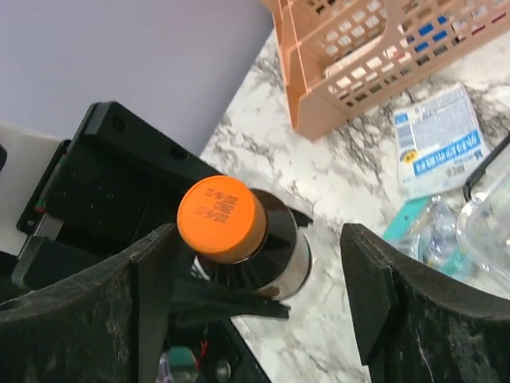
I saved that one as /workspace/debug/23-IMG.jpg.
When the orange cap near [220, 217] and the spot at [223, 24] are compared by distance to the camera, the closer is the orange cap near [220, 217].
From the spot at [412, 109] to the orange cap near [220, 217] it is 36.6 cm.
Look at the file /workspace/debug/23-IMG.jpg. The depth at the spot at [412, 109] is 42.1 cm.
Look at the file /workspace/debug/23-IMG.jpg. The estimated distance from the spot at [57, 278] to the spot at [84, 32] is 51.9 cm.
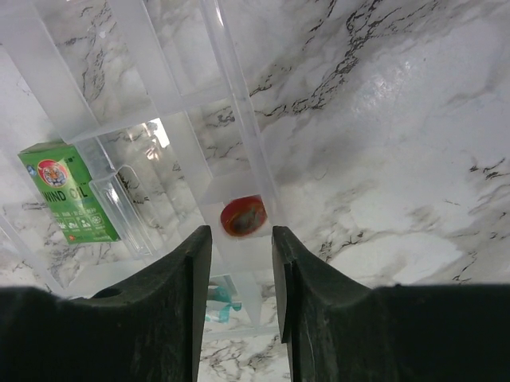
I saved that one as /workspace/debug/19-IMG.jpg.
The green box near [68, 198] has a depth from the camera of 15.9 cm.
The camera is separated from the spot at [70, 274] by 22.5 cm.
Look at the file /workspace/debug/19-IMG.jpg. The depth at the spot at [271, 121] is 15.4 cm.
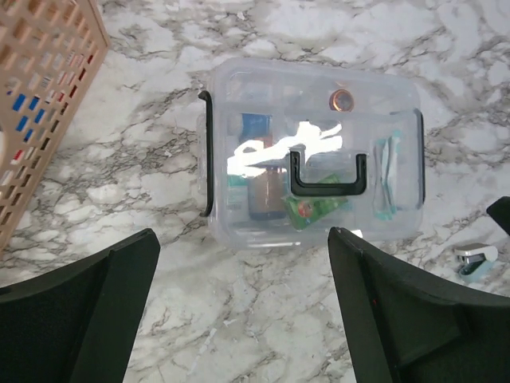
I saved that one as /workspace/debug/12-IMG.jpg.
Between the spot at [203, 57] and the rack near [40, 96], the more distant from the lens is the spot at [203, 57].
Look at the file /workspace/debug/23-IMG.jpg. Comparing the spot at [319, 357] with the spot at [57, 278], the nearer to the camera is the spot at [57, 278].
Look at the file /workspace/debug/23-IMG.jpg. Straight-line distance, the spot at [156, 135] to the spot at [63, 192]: 5.1 cm.
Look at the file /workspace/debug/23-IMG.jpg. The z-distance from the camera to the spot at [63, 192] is 18.1 cm.
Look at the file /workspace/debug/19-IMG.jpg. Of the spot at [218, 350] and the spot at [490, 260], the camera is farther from the spot at [218, 350].
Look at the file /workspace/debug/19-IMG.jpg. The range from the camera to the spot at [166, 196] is 18.2 cm.
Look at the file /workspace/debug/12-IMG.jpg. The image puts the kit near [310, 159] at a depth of 28.5 cm.
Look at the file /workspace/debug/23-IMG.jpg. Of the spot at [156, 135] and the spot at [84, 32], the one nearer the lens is the spot at [156, 135].
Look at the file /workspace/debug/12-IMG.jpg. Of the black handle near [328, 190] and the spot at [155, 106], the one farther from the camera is the spot at [155, 106].
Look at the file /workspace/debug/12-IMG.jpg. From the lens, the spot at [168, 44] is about 37.8 cm away.
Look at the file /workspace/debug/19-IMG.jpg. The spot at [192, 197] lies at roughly 18.0 cm from the camera.
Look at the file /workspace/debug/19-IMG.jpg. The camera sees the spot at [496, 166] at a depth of 15.3 cm.
